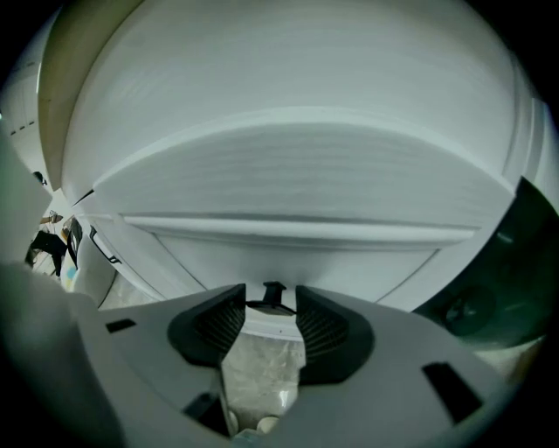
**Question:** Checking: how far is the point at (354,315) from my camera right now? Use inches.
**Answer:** about 1.9 in

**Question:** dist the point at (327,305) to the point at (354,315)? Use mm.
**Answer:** about 15 mm

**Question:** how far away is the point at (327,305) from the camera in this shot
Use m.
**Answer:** about 0.060 m

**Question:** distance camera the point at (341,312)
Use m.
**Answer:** about 0.051 m

